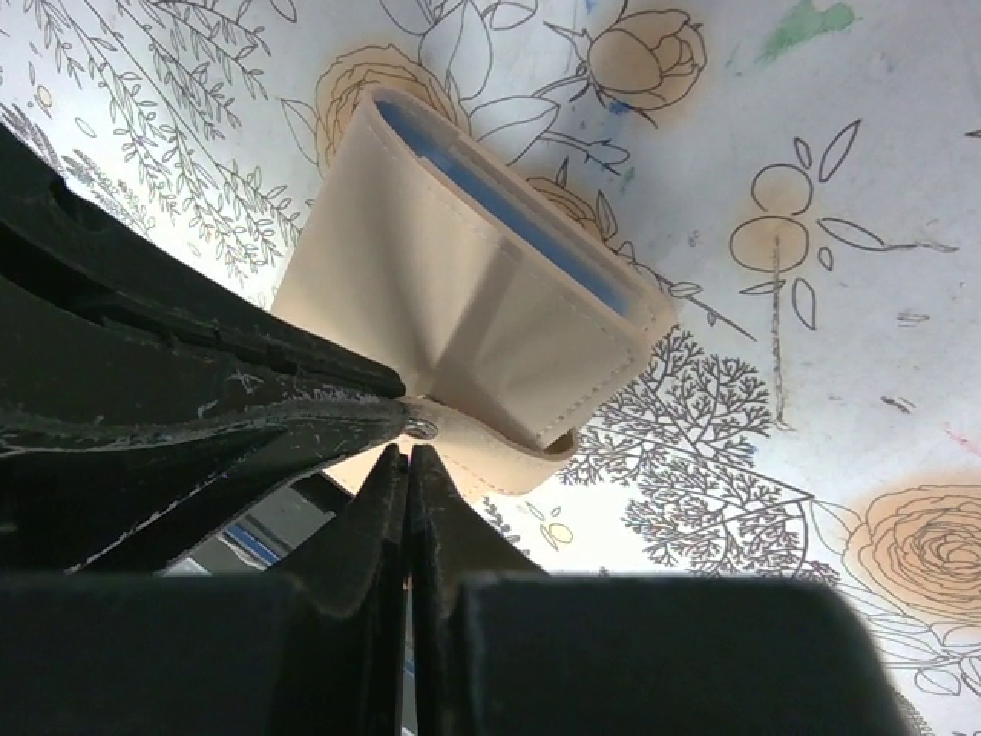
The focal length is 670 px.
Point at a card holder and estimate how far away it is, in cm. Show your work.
Pixel: (446, 276)
Edge pixels: (319, 195), (589, 415)
Span in the image = √((589 − 319)² + (415 − 195)²) = 348 px
Actual span ≈ 7.1 cm
Distance = focal length × actual span / span in the image = 670 × 7.1 / 348 = 13.7 cm
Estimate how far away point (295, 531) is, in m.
0.273
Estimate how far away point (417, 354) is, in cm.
14.5
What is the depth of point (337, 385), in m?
0.126
